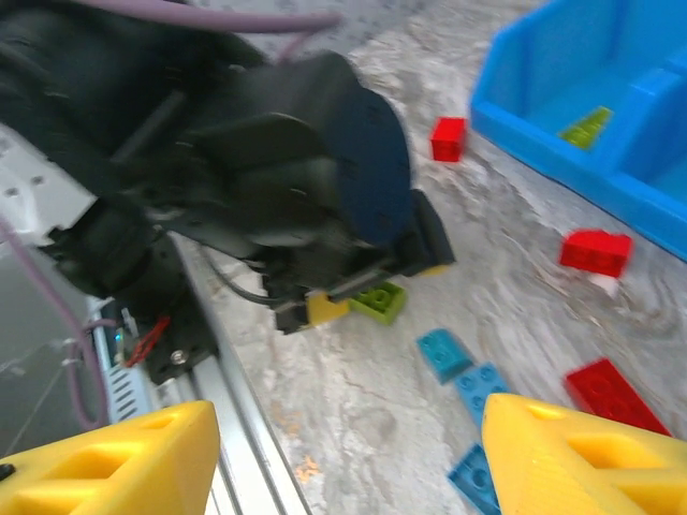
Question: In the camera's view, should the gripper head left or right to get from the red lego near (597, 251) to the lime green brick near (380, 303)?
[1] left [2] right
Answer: 1

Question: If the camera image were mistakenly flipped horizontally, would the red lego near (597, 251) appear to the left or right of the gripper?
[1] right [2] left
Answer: 2

